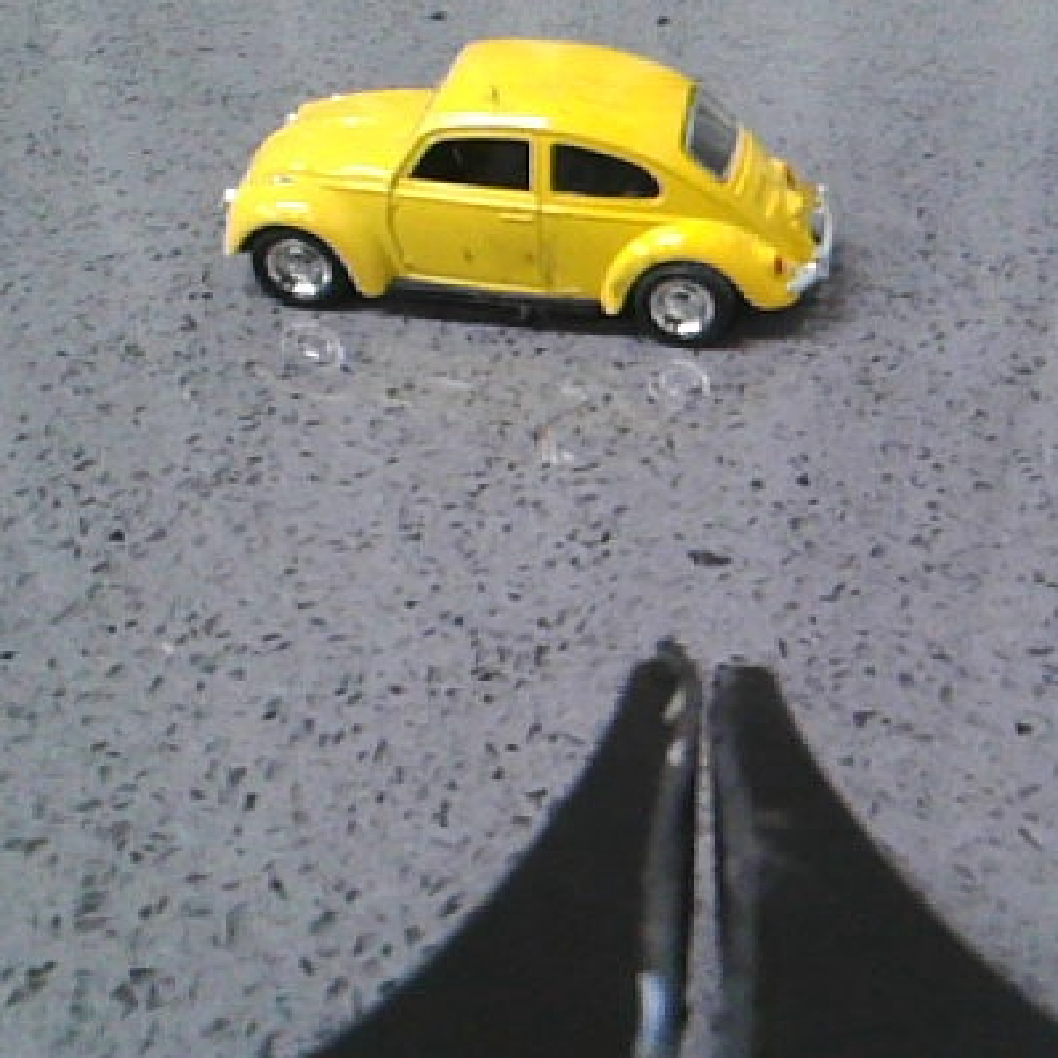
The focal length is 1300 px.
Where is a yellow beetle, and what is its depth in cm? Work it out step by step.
Location: (562, 171)
Opposite edges: (257, 155), (831, 214)
Size in the image = √((831 − 257)² + (214 − 155)²) = 577 px
Real size ≈ 10.5 cm
Distance from the camera = focal length × real size ÷ size in the image = 1300 × 10.5 ÷ 577 = 23.7 cm
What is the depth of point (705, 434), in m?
0.215
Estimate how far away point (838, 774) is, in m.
0.163
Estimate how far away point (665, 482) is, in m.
0.205
